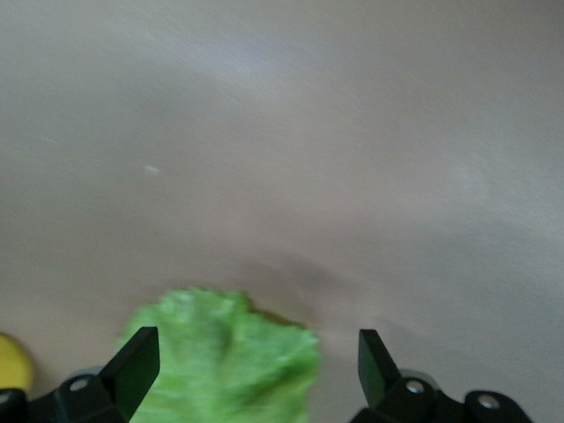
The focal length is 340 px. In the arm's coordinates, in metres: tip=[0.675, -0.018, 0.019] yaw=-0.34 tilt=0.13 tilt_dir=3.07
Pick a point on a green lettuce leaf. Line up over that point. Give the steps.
Green lettuce leaf: pixel (235, 366)
Spot straight below the gripper: (272, 307)
Gap right in the picture ≈ -0.020 m
Gap up in the picture ≈ -0.033 m
Picture right, in the arm's axes = (cos(yaw), sin(yaw)) = (cos(-0.34), sin(-0.34)) = (0.943, -0.333)
Picture up, in the arm's axes = (-sin(yaw), cos(yaw)) = (0.333, 0.943)
Move = gap right · picture right + gap up · picture up = -0.020 · (0.943, -0.333) + (-0.033) · (0.333, 0.943) = (-0.030, -0.024) m
Target = tip + move = (0.675, -0.018) + (-0.030, -0.024) = (0.645, -0.042) m
Length of the move = √((-0.030)² + (-0.024)²) = 0.038 m
Lined up before the move (within 0.02 m)? 0.038 ≥ 0.02, so no
